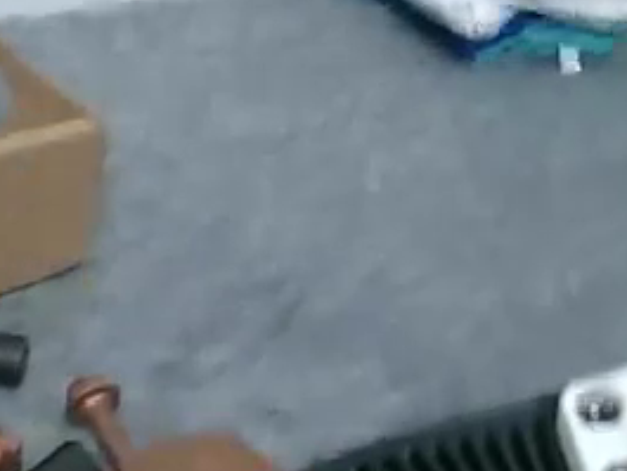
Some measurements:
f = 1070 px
> depth from camera for the surface at (117, 155)
roughly 50.1 cm
> Please tell me whether the surface at (391, 398) or the surface at (365, 181) is farther from the camera.
the surface at (365, 181)
> What's the distance to the surface at (479, 332) from the camera position?
roughly 45.7 cm
> Let me know the depth of the surface at (65, 211).
roughly 39.1 cm
> Depth reading at the surface at (81, 289)?
roughly 41.6 cm
> Work out how far the surface at (13, 368) is from the camera's viewpoint.
roughly 35.9 cm
